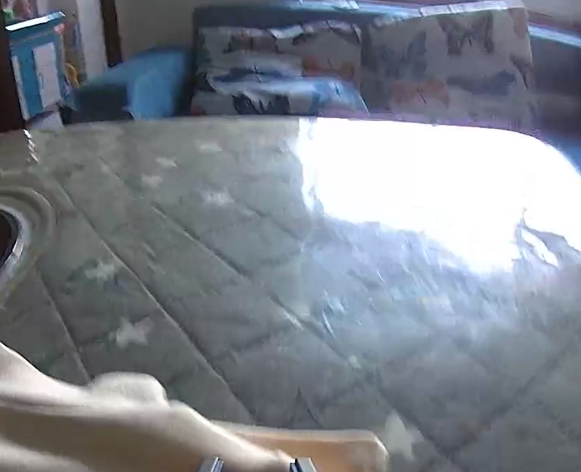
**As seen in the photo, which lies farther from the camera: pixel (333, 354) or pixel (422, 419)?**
Pixel (333, 354)

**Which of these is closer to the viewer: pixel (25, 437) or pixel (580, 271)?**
Pixel (25, 437)

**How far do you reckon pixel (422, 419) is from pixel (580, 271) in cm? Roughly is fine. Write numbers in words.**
Nineteen centimetres

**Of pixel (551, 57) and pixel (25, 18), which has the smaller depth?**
Pixel (551, 57)

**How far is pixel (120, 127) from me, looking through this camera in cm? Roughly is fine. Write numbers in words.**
Fifty-nine centimetres

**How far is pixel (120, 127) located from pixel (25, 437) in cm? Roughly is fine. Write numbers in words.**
Forty-eight centimetres

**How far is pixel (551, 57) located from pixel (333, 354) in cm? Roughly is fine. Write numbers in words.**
One hundred ninety-eight centimetres

